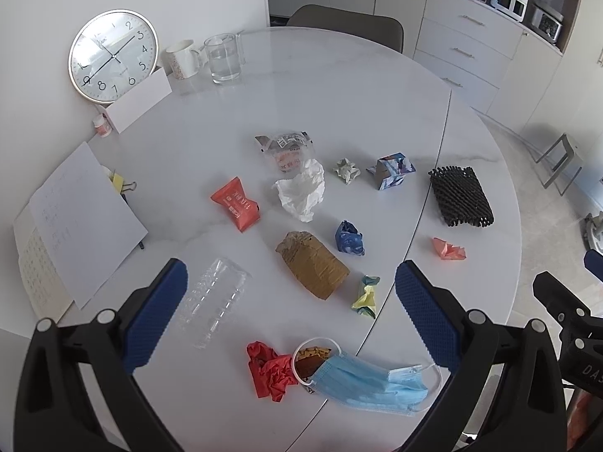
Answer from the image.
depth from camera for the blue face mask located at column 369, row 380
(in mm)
Roughly 226mm.
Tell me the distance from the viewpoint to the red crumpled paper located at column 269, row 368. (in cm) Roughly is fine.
25cm from the camera.
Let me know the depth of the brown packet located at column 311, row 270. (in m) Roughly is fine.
I'd estimate 0.32m.
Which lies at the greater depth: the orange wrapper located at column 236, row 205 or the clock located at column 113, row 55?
The clock, it's more distant.
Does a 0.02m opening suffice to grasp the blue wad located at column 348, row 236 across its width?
no
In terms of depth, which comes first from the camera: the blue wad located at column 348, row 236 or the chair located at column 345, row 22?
The blue wad sits closer.
